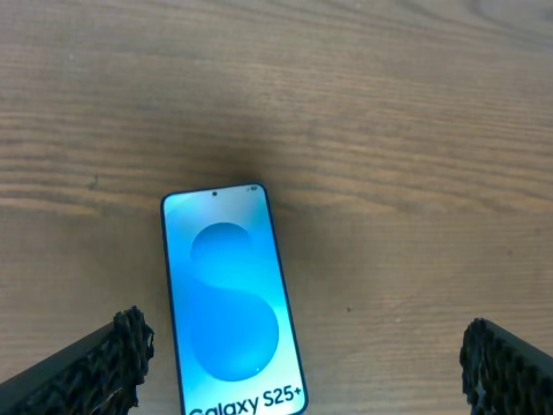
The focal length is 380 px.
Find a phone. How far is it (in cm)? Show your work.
Pixel: (237, 356)
Opposite edges: (171, 311), (287, 297)
Apparent span = √((287 − 171)² + (311 − 297)²) = 117 px
Actual span ≈ 7.5 cm
Depth = focal length × actual span / apparent span = 380 × 7.5 / 117 = 24.4 cm
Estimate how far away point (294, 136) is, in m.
0.31
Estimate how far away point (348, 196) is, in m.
0.30
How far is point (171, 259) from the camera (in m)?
0.25
